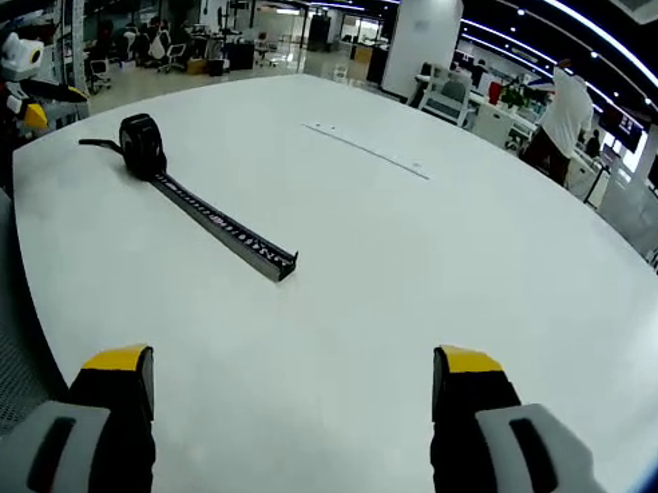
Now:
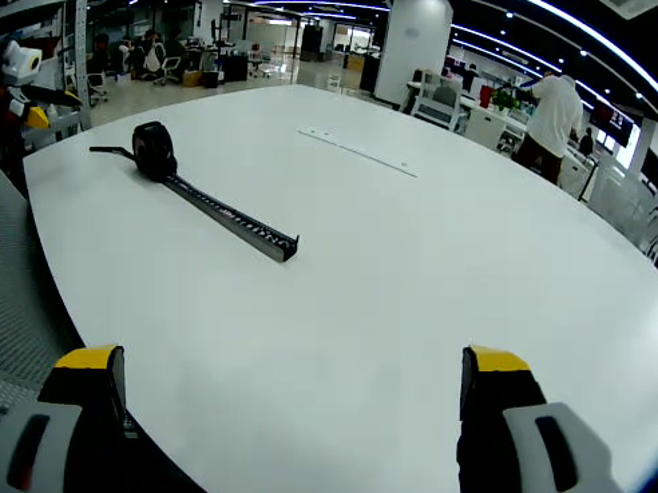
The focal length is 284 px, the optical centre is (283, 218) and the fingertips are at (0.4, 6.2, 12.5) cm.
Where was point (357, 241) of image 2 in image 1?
[363, 253]
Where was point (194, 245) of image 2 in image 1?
[180, 257]
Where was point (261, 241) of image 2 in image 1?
[255, 255]
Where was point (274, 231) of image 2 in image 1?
[270, 245]
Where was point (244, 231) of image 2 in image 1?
[236, 243]
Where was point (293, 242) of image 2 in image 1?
[291, 259]
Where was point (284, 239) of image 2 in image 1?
[280, 255]
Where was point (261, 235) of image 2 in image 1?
[255, 249]
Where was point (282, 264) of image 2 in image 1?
[278, 284]
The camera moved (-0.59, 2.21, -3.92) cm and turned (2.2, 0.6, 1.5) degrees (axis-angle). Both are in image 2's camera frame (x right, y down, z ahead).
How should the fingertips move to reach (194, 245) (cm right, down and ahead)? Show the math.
Match in image 1: (180, 257)
Lens distortion: small
Corrected for the turn = (180, 257) rotated by (-2.2, -0.6, -1.5) degrees = (177, 271)
Parallax in y = 271 - 245 = 26 px
Pixels from centre = 271 - 218 = 53 px
Depth = (focal length * move down - pixels from centre * move ahead) / parallax = (284 * 2.21 - 53 * (-3.92)) / 26 = (627.64 - (-207.76)) / 26 = 835.4 / 26 = 32.1 cm
Right of the camera ~ -10.5 cm
Down from the camera ~ 3.2 cm
From the fingertips = (right, down, depth) - fingertips = (-10.5, 3.2, 32.1) - (0.4, 6.2, 12.5) = (-10.9, -3.0, 19.6) cm
Between the fingers? no
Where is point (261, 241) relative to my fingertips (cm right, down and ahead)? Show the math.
Match in image 1: (255, 255)
Lens distortion: small
Corrected for the turn = (255, 255) rotated by (-2.2, -0.6, -1.5) degrees = (253, 267)
Parallax in y = 267 - 241 = 26 px
Pixels from centre = 267 - 218 = 49 px
Depth = (focal length * move down - pixels from centre * move ahead) / parallax = (284 * 2.21 - 49 * (-3.92)) / 26 = (627.64 - (-192.08)) / 26 = 819.72 / 26 = 31.5 cm
Right of the camera = (x - centre x) * depth / focal length = (261 - 283) * 31.5 / 284 = -2.4 cm
Down from the camera = (y - centre y) * depth / focal length = (241 - 218) * 31.5 / 284 = 2.6 cm
From the fingertips = (right, down, depth) - fingertips = (-2.4, 2.6, 31.5) - (0.4, 6.2, 12.5) = (-2.8, -3.6, 19.0) cm
Between the fingers? no
